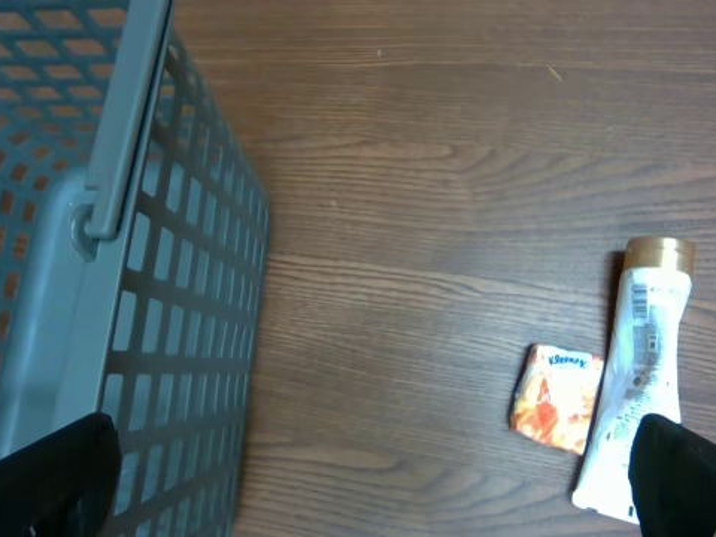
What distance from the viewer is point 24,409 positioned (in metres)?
0.461

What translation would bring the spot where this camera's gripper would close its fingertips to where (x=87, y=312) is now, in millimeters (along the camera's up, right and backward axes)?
(17, -104, -91)

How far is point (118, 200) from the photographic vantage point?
18.7cm

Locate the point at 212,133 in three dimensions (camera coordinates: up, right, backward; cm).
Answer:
(8.8, -9.4, -31.7)

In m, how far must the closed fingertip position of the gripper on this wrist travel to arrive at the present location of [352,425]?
0.339

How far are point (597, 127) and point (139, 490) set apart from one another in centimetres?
45.3

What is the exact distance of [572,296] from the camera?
40.9 centimetres

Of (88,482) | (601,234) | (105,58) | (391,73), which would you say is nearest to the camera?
(88,482)

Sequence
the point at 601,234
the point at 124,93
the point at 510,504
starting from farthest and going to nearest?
the point at 601,234, the point at 510,504, the point at 124,93

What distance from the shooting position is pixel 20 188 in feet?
1.536

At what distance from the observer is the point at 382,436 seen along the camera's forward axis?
1.353ft

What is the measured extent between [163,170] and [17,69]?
0.223 m

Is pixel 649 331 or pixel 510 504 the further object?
pixel 510 504

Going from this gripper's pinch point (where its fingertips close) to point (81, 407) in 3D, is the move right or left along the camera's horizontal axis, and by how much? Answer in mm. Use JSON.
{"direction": "left", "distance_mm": 103}

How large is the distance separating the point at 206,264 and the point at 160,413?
0.098 m

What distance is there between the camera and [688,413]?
1.231 ft

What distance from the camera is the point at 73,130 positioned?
44.3 cm

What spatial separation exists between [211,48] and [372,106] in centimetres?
19.8

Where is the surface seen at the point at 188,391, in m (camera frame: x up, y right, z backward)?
(-0.076, -0.105, -0.302)

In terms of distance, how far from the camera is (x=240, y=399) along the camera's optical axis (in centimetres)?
40.3

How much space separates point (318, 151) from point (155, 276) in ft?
0.857

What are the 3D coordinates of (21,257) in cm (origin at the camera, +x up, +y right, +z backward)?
(1.1, -32.7, -47.5)

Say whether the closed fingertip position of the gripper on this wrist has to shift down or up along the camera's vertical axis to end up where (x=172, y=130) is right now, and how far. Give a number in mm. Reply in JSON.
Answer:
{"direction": "up", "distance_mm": 107}

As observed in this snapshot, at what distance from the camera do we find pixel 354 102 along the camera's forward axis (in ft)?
1.593

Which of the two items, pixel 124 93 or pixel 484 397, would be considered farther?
pixel 484 397

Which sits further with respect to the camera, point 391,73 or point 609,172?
point 391,73

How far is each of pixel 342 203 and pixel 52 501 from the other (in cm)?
40.0
